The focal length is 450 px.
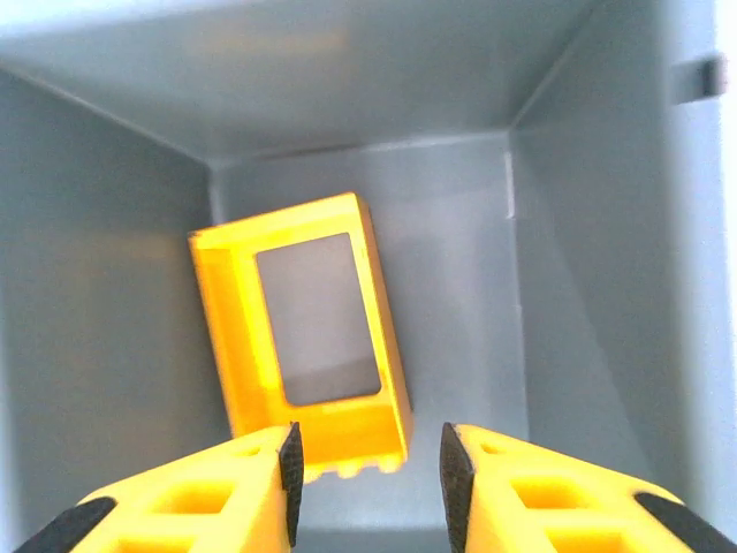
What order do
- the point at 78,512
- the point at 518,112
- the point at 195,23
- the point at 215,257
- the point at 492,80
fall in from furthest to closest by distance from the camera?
the point at 215,257
the point at 518,112
the point at 492,80
the point at 195,23
the point at 78,512

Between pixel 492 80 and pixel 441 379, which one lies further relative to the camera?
pixel 441 379

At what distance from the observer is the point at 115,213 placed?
0.135 metres

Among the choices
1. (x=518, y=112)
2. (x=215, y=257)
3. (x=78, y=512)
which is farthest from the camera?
(x=215, y=257)

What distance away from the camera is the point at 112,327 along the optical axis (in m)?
0.129

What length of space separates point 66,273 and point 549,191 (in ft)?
0.462

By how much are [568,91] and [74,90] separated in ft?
0.422

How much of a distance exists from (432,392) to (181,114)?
0.466ft

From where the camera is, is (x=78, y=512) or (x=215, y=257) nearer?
(x=78, y=512)

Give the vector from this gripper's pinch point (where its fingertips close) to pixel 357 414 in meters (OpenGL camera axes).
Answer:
(-0.004, -0.022, -0.098)

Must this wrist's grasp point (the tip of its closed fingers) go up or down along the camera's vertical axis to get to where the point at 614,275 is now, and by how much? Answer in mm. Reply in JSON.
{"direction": "up", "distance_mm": 36}

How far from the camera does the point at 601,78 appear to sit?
4.06 inches

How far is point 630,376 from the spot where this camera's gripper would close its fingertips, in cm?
6.2

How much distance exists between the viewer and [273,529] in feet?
0.231

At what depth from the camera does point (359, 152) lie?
19.1cm

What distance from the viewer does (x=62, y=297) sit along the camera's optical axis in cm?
11.2

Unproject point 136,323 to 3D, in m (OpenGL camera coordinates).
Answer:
(-0.070, -0.014, -0.140)

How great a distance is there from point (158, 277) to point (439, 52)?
0.370 feet

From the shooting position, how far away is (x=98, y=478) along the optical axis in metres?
0.118

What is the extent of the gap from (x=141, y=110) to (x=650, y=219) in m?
0.133

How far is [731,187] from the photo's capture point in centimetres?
7.5

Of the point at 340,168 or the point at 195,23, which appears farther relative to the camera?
the point at 340,168

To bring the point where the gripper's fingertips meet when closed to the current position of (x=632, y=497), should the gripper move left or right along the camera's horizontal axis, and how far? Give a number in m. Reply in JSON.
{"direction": "right", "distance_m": 0.035}

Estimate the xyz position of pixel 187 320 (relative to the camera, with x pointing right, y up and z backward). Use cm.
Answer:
(-6.6, -1.6, -16.9)

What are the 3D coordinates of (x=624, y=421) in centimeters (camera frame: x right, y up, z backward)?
(6.3, -3.4, -10.8)

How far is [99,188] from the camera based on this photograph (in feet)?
0.420
